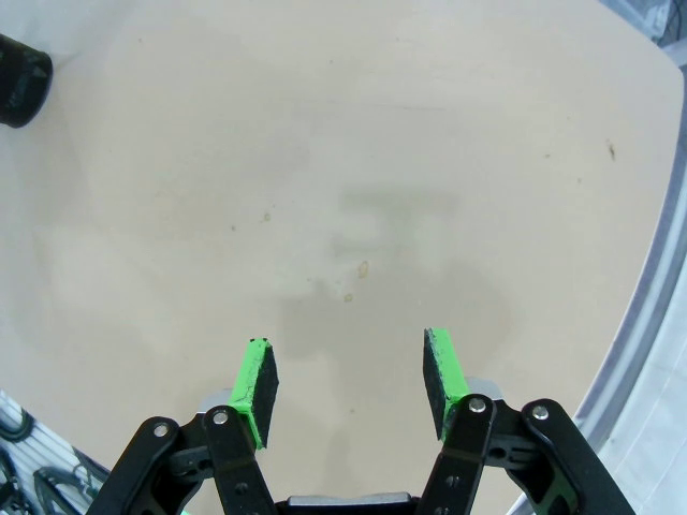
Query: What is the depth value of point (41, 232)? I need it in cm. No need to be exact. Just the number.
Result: 27
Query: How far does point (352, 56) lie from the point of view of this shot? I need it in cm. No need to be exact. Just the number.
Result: 25
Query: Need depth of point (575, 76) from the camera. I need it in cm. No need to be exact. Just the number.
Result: 25
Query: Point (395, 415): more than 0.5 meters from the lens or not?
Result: no
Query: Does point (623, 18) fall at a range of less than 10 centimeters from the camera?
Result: no
